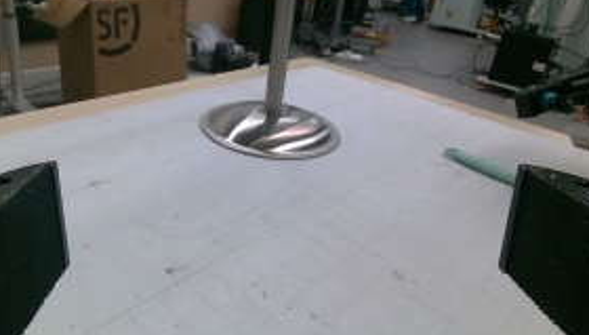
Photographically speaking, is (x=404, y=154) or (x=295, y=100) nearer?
(x=404, y=154)

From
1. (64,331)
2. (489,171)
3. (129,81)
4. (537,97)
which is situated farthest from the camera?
(129,81)

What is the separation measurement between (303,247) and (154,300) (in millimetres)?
111

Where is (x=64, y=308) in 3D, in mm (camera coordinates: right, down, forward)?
(-125, 77, 236)

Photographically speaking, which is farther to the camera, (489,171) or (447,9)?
(447,9)

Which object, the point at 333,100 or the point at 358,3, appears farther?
the point at 358,3

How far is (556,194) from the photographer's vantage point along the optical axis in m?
0.09

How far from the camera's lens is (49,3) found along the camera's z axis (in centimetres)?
162.8

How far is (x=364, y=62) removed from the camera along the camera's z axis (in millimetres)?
3307

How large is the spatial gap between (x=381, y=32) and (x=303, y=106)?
342.8 centimetres

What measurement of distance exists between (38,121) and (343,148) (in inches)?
12.30

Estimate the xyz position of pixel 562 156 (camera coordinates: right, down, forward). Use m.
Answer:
(0.298, -0.012, 0.551)

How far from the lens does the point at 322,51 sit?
135.73 inches

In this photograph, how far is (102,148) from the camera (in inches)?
15.82

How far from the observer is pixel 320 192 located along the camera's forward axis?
0.39m

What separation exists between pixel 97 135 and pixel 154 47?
1637mm

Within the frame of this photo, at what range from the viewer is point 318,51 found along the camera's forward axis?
345.2cm

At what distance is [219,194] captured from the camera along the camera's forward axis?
0.36 metres

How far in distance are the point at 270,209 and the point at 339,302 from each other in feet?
0.33

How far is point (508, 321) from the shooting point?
0.29m

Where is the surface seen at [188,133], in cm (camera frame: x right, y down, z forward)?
(-10.9, -3.4, 45.6)

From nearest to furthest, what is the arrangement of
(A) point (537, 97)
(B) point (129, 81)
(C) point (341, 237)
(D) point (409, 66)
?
1. (C) point (341, 237)
2. (A) point (537, 97)
3. (B) point (129, 81)
4. (D) point (409, 66)

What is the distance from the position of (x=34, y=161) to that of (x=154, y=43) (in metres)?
1.69
